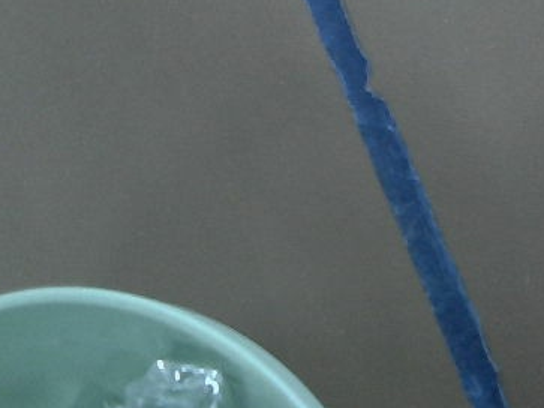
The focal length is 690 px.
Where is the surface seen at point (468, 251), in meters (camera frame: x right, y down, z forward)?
(0.051, 0.012, 0.177)

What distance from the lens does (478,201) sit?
17.7 cm

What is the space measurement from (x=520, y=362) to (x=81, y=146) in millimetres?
136

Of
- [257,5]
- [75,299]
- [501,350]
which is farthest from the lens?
[257,5]

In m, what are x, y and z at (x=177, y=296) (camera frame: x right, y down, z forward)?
(-0.026, 0.026, 0.199)

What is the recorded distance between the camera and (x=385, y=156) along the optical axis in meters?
0.184

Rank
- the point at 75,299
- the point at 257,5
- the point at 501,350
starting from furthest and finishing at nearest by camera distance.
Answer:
the point at 257,5 > the point at 501,350 > the point at 75,299

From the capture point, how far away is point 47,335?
6.43 inches

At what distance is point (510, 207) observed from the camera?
0.175m

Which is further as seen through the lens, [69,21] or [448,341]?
[69,21]

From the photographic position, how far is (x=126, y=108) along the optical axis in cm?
20.6

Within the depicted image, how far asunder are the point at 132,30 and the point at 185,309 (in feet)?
0.273

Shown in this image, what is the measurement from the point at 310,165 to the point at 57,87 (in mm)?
83

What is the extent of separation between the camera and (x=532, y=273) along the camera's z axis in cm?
17.3

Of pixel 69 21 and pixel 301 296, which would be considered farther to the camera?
pixel 69 21

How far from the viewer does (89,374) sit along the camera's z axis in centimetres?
18.5

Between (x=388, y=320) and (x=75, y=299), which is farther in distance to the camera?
(x=388, y=320)

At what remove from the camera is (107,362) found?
18.3 cm

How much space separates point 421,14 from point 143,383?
0.123 meters

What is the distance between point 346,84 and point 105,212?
0.260 ft

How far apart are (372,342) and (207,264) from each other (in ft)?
0.164

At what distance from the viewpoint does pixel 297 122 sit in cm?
19.1

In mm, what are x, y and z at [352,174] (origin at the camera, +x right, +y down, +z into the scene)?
(22, -8, 186)
